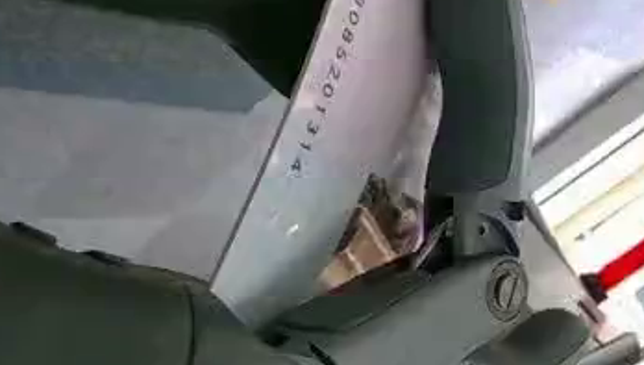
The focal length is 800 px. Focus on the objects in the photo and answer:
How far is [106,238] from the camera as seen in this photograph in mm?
2448

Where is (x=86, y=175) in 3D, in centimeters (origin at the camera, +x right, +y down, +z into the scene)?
(-57.6, -2.3, 211.6)

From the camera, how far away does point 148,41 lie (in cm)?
175.2

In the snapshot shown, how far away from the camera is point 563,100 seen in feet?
10.296

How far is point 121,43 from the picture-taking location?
5.667ft

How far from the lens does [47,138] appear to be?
6.262 ft

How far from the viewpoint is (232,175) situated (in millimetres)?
2431

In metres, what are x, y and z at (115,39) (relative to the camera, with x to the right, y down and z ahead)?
(-0.416, -0.296, 1.713)

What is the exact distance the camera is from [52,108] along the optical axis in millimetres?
1828

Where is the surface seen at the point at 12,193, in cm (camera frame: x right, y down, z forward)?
(-72.6, 2.1, 205.2)

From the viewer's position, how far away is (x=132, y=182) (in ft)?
7.339

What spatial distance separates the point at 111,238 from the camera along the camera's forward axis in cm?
246.3
